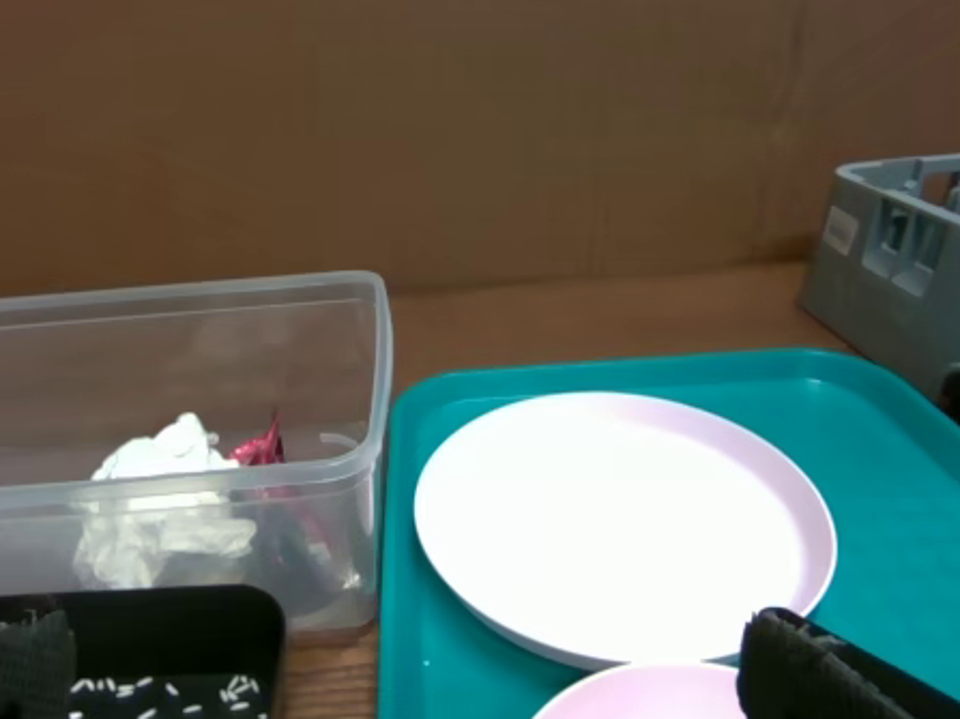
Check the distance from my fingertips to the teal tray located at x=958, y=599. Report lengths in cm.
Distance is 30.6 cm.
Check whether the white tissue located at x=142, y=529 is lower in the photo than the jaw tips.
No.
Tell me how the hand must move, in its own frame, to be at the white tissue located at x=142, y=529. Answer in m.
You'd move 0.096 m to the left, 0.084 m down and 0.133 m forward.
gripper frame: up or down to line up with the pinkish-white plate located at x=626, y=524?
Move down.
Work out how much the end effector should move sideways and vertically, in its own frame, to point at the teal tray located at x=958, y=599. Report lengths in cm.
In gripper coordinates, pointing the fingers straight at the teal tray located at x=958, y=599 calls for a shift of 23.0 cm to the right and 13.4 cm down.
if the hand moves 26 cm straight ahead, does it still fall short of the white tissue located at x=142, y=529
No
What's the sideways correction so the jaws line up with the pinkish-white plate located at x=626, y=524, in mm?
105 mm to the right, roughly.
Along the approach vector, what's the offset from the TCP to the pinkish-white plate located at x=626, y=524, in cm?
20.4 cm more.
